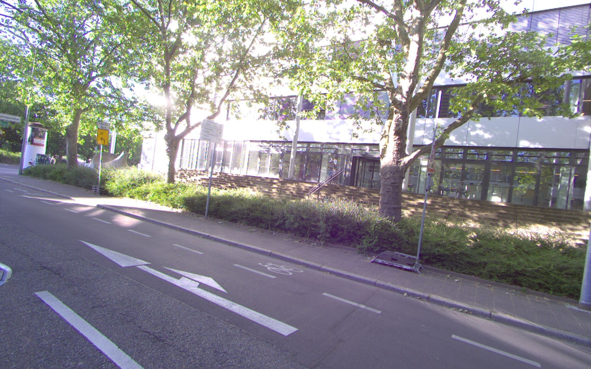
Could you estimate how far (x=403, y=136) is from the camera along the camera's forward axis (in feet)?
28.3

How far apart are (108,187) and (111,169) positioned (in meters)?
3.24

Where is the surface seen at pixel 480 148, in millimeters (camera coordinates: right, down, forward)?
(11096, -2556, 18296)

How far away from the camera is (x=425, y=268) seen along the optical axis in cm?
739

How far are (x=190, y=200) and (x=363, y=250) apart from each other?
292 inches

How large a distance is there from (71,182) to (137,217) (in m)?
10.1

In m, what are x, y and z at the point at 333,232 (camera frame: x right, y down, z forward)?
(1.09, 1.15, 9.08)

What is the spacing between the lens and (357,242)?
27.9 ft

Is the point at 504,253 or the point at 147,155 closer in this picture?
the point at 504,253

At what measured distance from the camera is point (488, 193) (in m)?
18.0

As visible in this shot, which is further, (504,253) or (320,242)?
(320,242)

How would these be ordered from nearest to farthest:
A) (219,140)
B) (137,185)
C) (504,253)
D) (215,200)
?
(504,253)
(219,140)
(215,200)
(137,185)

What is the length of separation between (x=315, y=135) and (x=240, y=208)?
14.5 meters

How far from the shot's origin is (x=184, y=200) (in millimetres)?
12296

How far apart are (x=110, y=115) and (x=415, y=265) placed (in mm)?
21825

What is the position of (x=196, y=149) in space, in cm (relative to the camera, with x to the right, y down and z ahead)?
(-1087, -448, 3290)

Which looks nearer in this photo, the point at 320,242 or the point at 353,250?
the point at 353,250

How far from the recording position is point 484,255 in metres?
7.65

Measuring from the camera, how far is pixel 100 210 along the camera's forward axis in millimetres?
11087

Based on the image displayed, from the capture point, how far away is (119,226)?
8.49m

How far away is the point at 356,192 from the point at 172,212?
9916 mm

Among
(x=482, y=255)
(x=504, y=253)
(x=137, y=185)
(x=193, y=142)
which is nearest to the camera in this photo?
(x=504, y=253)

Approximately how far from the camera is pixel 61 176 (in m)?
18.4
